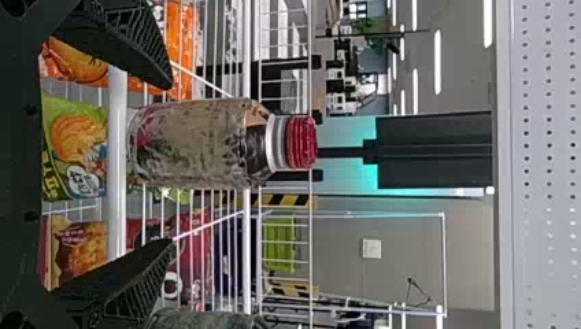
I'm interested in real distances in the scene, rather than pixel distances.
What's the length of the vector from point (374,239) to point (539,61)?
Approx. 173.0 centimetres
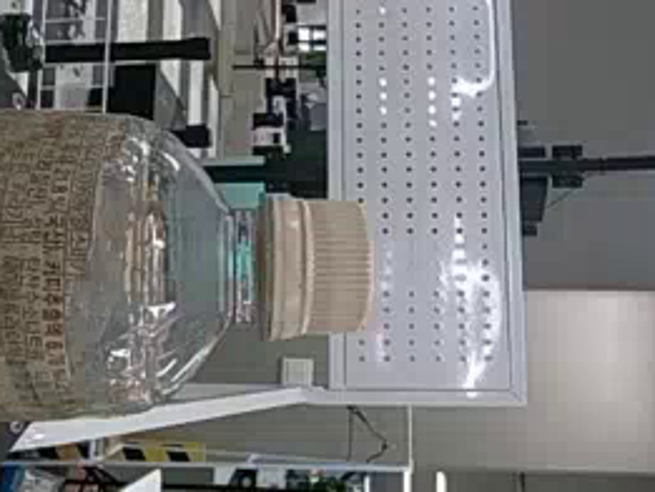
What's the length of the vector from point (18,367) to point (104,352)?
Approx. 1.4 centimetres
